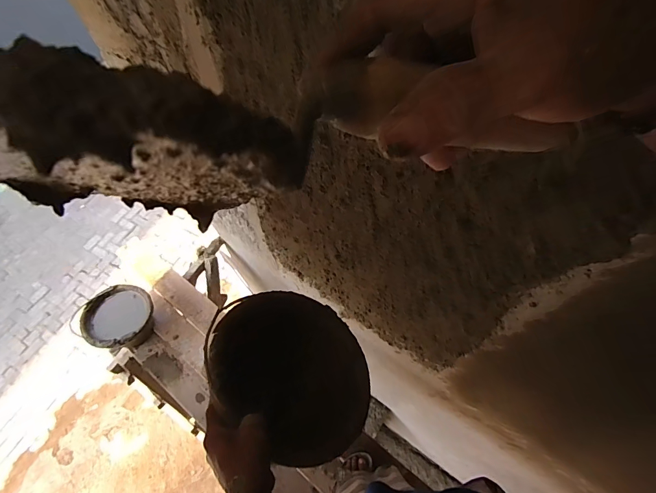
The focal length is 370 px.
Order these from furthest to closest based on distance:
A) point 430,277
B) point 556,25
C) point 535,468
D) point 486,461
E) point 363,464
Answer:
point 486,461, point 535,468, point 363,464, point 430,277, point 556,25

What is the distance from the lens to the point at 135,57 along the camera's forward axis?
3.235 ft

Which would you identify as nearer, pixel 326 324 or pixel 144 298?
pixel 326 324

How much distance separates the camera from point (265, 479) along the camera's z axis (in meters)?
0.40

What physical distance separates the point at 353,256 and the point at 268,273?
2.604ft

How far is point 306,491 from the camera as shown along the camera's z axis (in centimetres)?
122.2

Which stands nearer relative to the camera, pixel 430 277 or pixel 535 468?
pixel 430 277

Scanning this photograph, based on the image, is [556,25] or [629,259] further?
[629,259]

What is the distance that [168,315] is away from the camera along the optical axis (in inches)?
61.05

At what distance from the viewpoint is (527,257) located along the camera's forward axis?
2.049 feet

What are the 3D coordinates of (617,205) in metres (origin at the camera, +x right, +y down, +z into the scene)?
(0.355, -0.050, 0.451)

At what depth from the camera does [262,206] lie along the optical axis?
1.22 m

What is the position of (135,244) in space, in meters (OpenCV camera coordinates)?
(-0.921, -0.008, 1.765)

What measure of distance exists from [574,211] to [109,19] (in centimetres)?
109.0

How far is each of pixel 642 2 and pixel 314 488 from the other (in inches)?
55.15

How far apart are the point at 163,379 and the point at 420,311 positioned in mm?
1050

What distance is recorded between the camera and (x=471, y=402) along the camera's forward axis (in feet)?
4.43

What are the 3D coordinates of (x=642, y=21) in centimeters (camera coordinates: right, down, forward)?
(26.6, -19.0, 31.2)

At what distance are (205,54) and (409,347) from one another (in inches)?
43.14

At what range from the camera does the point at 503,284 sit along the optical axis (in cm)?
72.4

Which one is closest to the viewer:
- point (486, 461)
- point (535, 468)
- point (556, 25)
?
point (556, 25)

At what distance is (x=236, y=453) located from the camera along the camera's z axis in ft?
1.32

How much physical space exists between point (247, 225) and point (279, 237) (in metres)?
0.23
